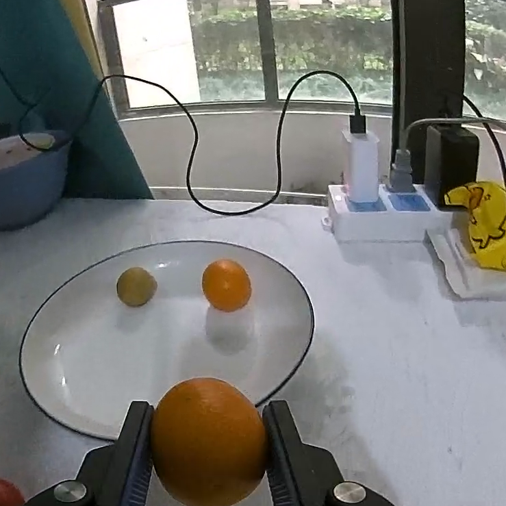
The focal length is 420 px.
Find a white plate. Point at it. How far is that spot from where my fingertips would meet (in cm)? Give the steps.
Where the fingertips would meet: at (210, 417), depth ≈ 12.9 cm
White plate: at (93, 352), depth ≈ 26.7 cm
Forward = object depth - fingertip depth = 26.7 - 12.9 = 13.8 cm
Right of the fingertips ≈ -7.5 cm
Down from the fingertips ≈ -0.3 cm
Total distance = sqrt(forward^2 + right^2 + down^2) = sqrt(13.8^2 + (-7.5)^2 + (-0.3)^2) = 15.7 cm
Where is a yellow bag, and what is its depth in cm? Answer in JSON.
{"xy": [500, 242], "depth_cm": 23.8}
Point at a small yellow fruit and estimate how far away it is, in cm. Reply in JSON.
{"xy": [135, 285], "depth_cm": 29.2}
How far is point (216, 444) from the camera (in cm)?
9.7
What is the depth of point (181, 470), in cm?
9.8
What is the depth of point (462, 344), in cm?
23.2
